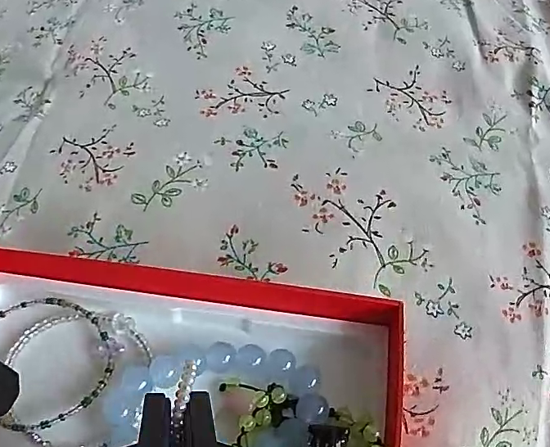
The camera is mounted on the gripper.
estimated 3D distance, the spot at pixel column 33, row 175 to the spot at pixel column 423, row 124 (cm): 25.6
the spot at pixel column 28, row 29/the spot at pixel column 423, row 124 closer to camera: spot at pixel column 423, row 124
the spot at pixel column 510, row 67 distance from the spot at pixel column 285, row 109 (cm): 17.8
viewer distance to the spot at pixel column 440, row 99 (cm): 33.4
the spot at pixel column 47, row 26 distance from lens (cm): 37.6
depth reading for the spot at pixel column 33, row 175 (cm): 29.5
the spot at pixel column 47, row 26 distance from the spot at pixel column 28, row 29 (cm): 1.9
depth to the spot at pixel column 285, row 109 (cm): 32.9
